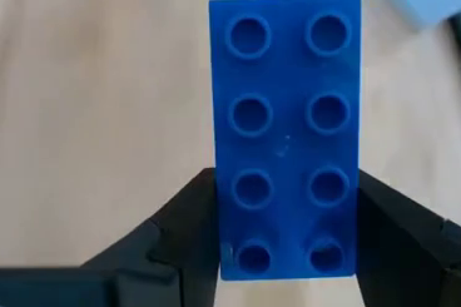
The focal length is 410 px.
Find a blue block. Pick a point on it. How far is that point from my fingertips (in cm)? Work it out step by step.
Where the fingertips would meet: at (280, 183), depth ~ 10.9 cm
Blue block: at (284, 39), depth ~ 8.3 cm
Ahead = object depth - fingertip depth = 8.3 - 10.9 = -2.6 cm
Right of the fingertips ~ -0.2 cm
Down from the fingertips ~ -3.4 cm
Distance = sqrt(ahead**2 + right**2 + down**2) = sqrt((-2.6)**2 + (-0.2)**2 + (-3.4)**2) = 4.3 cm
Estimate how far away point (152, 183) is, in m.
0.227
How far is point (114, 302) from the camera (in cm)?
3.8
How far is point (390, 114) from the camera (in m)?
0.383
